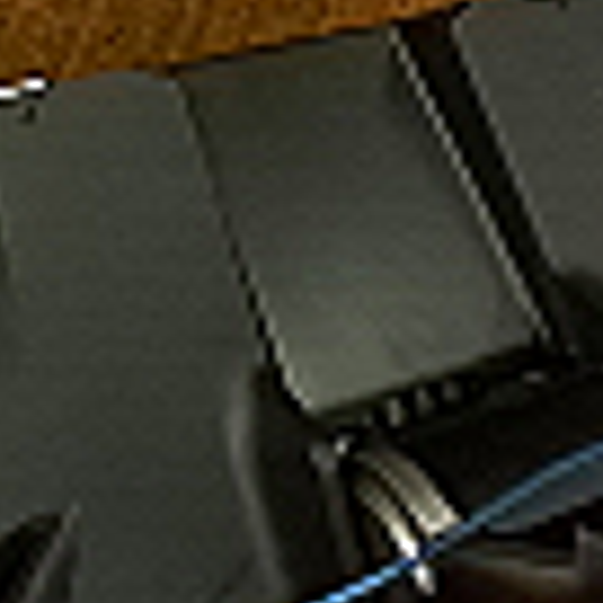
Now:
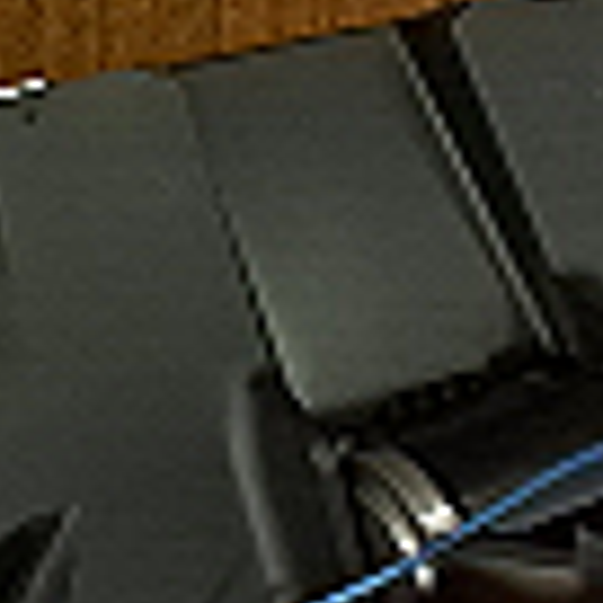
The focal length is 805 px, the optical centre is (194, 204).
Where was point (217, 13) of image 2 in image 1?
[316, 18]
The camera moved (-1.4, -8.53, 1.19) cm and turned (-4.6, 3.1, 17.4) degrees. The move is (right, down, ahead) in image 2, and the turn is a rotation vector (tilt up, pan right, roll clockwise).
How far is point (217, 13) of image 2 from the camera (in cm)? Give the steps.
Same point in image 1: (316, 18)
Lens distortion: small
Corrected for the turn = (316, 18) rotated by (4.6, -3.1, -17.4) degrees = (203, -72)
Shift in y = -72 - 13 = -85 px
Pixels from centre = -72 - 204 = -276 px
Depth = (focal length · move down - pixels from centre · move ahead) / shift = (805 · (-8.53) - (-276) · 1.19) / (-85) = (-6866.65 - (-328.44)) / (-85) = -6538.21 / (-85) = 76.9 cm
